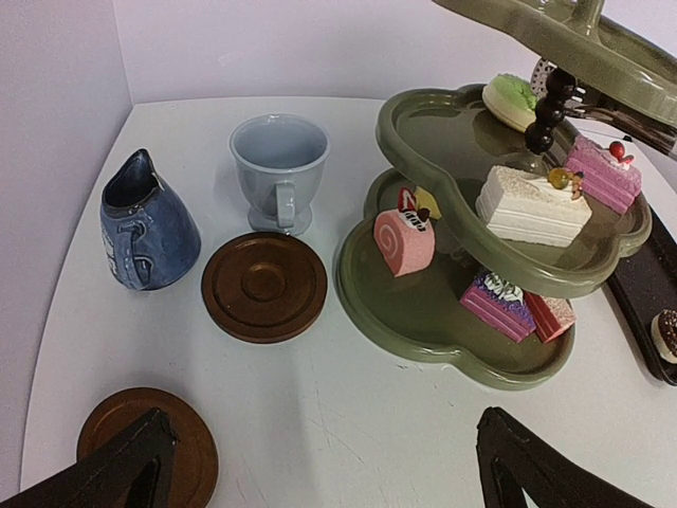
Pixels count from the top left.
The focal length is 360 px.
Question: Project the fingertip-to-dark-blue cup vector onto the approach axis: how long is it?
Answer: Approximately 0.179 m.

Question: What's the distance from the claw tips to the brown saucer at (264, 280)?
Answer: Estimated at 0.224 m.

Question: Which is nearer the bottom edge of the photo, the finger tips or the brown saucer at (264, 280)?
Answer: The finger tips are nearer the bottom of the photo than the brown saucer at (264, 280).

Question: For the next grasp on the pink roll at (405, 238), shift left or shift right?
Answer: Right.

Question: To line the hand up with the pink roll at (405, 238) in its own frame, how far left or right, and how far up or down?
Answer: Aligning the claw with the pink roll at (405, 238) in gripper coordinates takes 0.066 m right and 0.037 m down.

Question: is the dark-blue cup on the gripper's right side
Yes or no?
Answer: no

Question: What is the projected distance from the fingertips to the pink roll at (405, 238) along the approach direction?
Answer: It's 0.220 m.

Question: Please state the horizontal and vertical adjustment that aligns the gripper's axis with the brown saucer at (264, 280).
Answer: It's 0.056 m left and 0.071 m down in the gripper's frame.

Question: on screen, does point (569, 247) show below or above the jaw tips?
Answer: In the picture, point (569, 247) is above the jaw tips.

